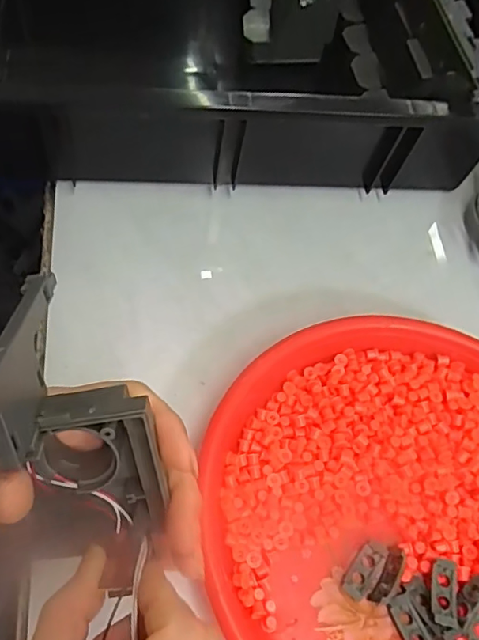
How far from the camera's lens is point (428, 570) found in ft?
1.012

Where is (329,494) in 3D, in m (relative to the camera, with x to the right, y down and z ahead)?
(0.054, 0.109, 0.323)

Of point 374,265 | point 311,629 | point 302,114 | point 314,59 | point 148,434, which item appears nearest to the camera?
point 148,434

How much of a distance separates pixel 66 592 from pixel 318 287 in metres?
0.288

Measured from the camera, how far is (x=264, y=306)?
39.3cm

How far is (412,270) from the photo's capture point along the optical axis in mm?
430

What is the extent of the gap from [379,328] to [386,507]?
0.117 m

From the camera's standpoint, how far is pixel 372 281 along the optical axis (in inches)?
16.56

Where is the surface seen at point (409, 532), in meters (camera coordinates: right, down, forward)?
(0.101, 0.130, 0.318)

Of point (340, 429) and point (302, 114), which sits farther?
point (302, 114)

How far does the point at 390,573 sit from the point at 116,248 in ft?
0.957

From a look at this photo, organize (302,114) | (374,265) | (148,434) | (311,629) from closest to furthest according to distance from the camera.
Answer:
(148,434), (311,629), (302,114), (374,265)

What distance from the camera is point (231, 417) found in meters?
0.323

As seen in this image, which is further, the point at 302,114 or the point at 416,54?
the point at 416,54

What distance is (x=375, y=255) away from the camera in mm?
434

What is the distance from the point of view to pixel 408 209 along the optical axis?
1.527ft

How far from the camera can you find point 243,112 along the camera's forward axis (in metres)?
0.364

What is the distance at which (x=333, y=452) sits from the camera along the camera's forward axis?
33.4cm

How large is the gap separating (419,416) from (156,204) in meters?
0.255

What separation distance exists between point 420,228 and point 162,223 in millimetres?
213

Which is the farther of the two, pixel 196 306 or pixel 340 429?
pixel 196 306

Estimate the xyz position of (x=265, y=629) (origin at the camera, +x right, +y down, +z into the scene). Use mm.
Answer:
(14, 173, 282)

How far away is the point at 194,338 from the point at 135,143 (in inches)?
5.82
